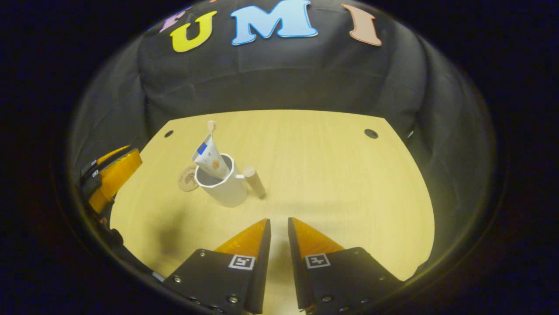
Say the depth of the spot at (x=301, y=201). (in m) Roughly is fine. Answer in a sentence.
From the viewpoint of this photo, the spot at (x=301, y=201) is 0.28 m away.
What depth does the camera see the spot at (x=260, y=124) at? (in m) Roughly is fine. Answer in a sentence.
Looking through the camera, the spot at (x=260, y=124) is about 0.49 m away.
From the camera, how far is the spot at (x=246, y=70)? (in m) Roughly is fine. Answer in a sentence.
Seen from the camera, the spot at (x=246, y=70) lies at a depth of 0.45 m.
